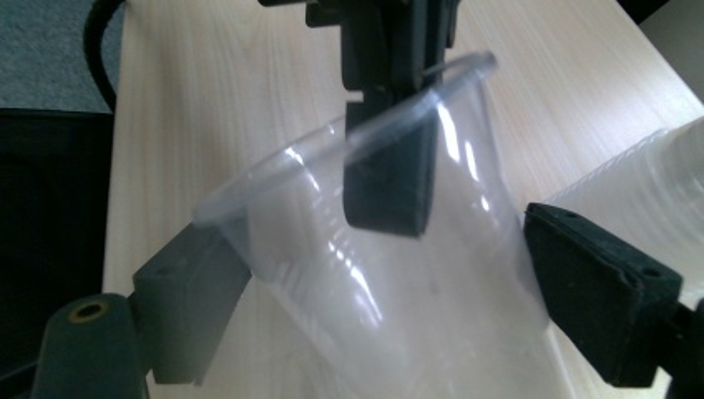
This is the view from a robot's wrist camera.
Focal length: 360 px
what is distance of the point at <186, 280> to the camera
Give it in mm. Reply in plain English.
I'd estimate 65 millimetres.
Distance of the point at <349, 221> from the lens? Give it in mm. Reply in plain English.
It's roughly 110 millimetres from the lens.
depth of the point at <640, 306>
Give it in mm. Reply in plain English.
It's roughly 63 millimetres from the lens.
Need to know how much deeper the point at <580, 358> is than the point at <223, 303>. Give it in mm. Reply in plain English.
120 millimetres behind.
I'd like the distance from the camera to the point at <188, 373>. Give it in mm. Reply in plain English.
Approximately 68 millimetres.
